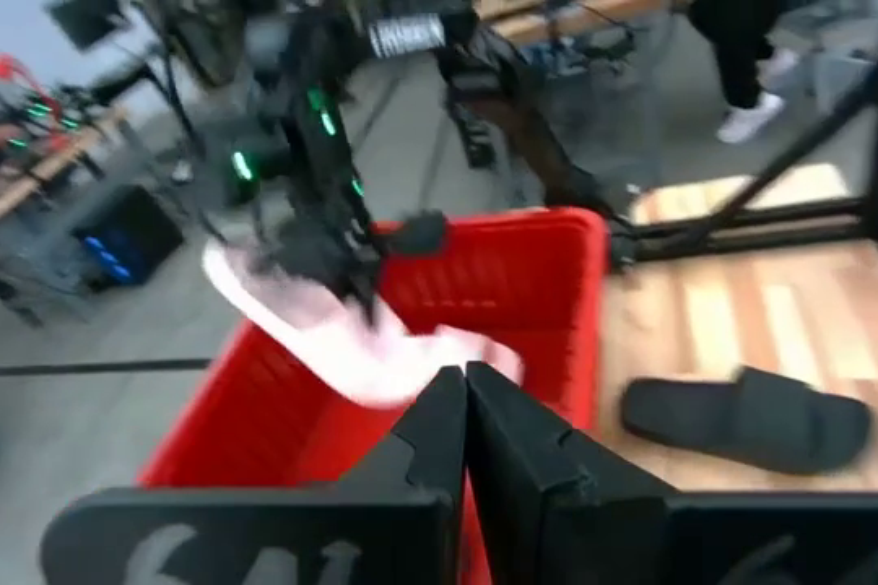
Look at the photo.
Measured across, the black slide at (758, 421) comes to 4 inches.
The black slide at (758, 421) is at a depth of 21 inches.
